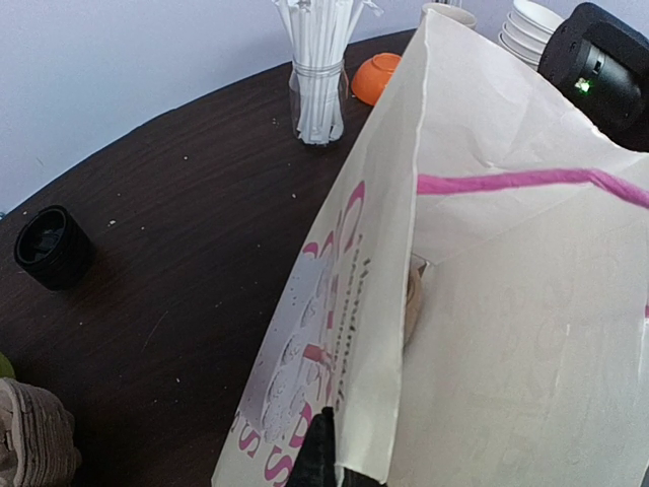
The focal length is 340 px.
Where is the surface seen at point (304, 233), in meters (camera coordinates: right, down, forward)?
(-0.034, -0.022, 0.389)

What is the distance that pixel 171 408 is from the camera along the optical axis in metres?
0.29

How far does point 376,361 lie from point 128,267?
39.4cm

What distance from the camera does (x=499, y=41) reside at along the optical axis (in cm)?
36.1

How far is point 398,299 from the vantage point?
6.8 cm

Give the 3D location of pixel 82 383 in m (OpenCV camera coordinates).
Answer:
(-0.283, 0.146, 0.293)

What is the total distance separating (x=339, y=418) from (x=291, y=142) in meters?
0.44

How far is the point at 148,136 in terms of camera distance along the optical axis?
1.548ft

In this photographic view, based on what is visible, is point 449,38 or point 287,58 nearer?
point 449,38

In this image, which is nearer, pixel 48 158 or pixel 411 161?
pixel 411 161

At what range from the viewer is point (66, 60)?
13.05 inches

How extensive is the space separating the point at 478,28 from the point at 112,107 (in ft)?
2.49

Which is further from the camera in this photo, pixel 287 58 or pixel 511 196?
pixel 287 58

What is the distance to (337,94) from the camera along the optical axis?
0.40m

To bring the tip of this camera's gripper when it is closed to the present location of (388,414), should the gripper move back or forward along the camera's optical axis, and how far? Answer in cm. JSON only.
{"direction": "back", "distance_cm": 3.0}

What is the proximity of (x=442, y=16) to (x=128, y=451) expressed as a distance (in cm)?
40.6

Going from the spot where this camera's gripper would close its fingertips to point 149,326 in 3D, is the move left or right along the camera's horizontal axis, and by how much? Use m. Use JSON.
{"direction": "left", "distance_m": 0.203}

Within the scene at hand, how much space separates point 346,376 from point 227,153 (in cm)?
43.8

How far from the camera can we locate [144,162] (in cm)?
44.4

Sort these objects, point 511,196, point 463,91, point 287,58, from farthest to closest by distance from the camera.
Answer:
1. point 287,58
2. point 511,196
3. point 463,91

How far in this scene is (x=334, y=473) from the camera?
64 mm

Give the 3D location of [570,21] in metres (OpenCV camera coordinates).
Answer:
(0.146, -0.143, 0.142)

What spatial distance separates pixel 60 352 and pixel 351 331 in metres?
0.41

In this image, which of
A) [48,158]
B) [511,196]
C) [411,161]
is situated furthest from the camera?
[48,158]

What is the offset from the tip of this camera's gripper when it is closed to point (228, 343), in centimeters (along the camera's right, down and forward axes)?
(-10.8, 3.9, 23.3)

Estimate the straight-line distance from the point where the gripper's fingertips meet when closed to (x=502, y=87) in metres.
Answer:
0.12

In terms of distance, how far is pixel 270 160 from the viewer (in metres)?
0.44
